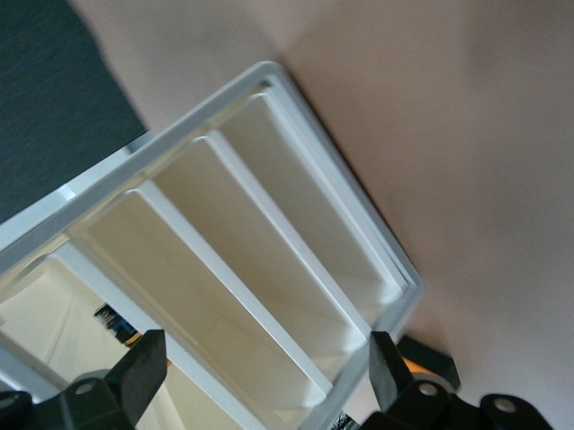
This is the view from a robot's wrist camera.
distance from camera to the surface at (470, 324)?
Close to 14.5 inches.
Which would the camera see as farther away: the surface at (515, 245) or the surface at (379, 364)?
The surface at (515, 245) is the more distant one.
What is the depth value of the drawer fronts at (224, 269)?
10.9 inches, roughly.
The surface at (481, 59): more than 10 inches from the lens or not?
no
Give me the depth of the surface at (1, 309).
Approximately 9.3 inches.
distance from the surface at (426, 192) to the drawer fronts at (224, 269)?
That's roughly 7.0 inches.
